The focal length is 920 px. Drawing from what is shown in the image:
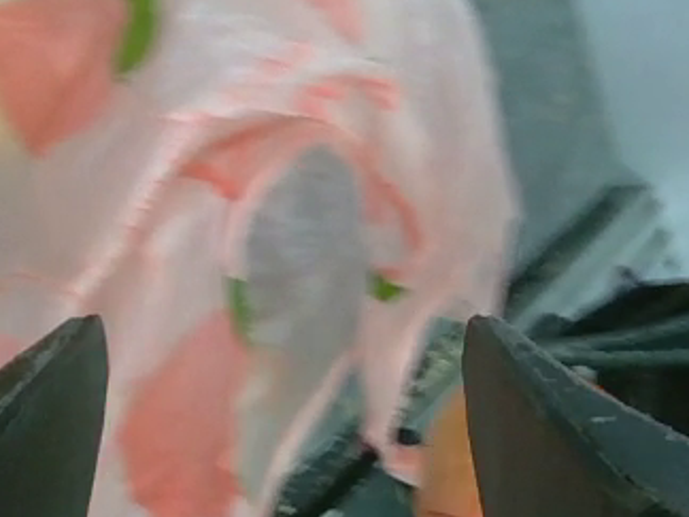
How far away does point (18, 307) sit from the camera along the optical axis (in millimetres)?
255

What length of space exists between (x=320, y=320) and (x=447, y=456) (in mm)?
195

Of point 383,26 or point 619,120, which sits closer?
point 383,26

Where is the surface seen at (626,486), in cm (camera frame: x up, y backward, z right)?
(-2.0, -8.2, 2.4)

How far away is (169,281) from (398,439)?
0.943 feet

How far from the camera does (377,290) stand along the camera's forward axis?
40.8 cm

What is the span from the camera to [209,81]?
0.27 meters

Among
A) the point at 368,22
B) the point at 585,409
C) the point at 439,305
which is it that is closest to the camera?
the point at 585,409

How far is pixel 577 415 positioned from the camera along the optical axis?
4.01 inches

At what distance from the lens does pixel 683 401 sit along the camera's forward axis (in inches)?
11.39

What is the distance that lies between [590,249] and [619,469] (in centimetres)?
64.8

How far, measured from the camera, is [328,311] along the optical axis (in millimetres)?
439

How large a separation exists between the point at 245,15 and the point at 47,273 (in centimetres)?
9.7

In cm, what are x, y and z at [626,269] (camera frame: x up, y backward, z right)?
(-0.8, -75.9, 22.7)

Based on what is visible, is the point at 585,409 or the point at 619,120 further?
the point at 619,120

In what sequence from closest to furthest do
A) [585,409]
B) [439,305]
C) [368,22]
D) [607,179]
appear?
[585,409] < [368,22] < [439,305] < [607,179]

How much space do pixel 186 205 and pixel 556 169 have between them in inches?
18.10

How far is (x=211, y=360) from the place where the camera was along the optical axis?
0.936 ft

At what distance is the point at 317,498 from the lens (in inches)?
19.55

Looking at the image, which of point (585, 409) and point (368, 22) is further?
point (368, 22)

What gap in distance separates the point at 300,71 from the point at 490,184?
124 mm

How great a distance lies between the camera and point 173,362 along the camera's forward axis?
28.4cm

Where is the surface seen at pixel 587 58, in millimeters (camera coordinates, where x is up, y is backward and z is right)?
(161, -743, 194)
